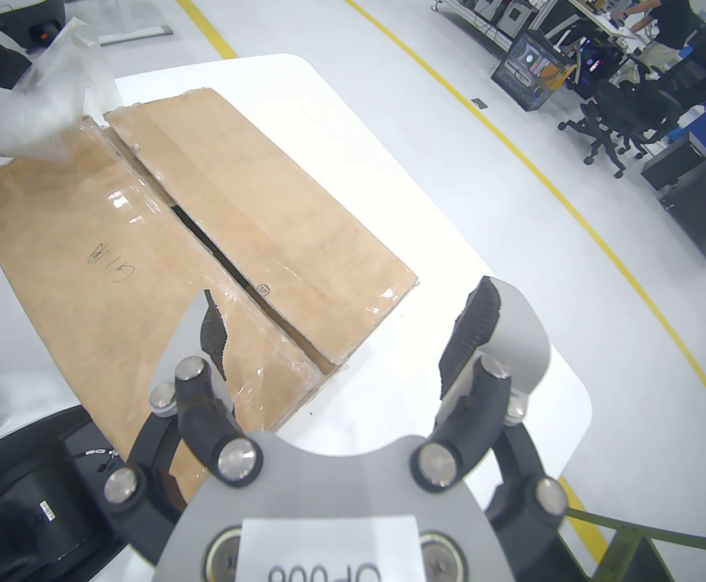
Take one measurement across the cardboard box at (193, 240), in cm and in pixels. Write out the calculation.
Physical span ~ 24.9 cm
Edges: (65, 377), (279, 150)
Span in the image = sqrt((279 - 65)**2 + (377 - 150)**2) = 312 px
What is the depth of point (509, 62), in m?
2.090
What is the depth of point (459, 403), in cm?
7.2
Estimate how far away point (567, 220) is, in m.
1.650
